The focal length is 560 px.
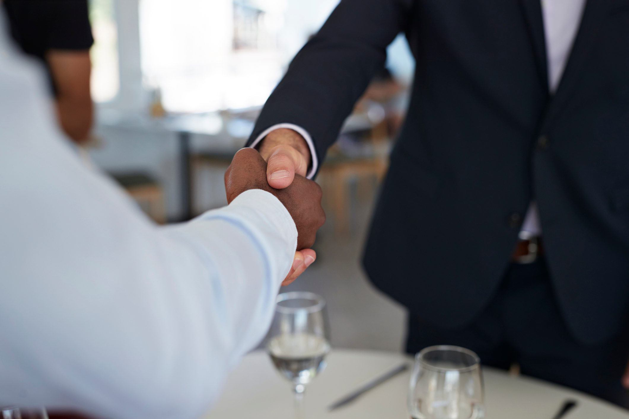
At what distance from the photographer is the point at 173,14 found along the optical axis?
4.93m

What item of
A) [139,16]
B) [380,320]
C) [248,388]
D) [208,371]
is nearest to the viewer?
[208,371]

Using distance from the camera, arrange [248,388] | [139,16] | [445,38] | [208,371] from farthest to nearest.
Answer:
[139,16] → [445,38] → [248,388] → [208,371]

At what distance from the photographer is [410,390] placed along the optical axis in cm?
63

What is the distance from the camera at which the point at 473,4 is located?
101 centimetres

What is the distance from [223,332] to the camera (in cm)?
34

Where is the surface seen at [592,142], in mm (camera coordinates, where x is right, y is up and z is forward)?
(481, 116, 970)

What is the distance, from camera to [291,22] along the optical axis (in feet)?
22.0

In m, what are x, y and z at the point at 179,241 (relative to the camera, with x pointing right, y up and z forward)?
(-0.08, -0.02, 0.34)

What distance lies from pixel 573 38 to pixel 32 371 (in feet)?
3.24

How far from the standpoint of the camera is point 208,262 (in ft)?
1.10

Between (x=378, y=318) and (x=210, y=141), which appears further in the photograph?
(x=210, y=141)

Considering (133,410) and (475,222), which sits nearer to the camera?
(133,410)

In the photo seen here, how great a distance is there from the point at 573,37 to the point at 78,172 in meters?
0.94

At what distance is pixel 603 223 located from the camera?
1002 millimetres

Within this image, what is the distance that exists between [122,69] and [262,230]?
471 centimetres

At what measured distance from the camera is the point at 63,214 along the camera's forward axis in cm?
27

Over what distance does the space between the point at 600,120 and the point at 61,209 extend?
0.93 m

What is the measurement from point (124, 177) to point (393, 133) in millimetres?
2562

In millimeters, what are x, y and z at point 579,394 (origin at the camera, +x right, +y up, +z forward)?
(403, -283, 853)

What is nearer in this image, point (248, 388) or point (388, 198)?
point (248, 388)

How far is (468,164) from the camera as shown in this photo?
42.7 inches

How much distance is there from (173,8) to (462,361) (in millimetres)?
4893
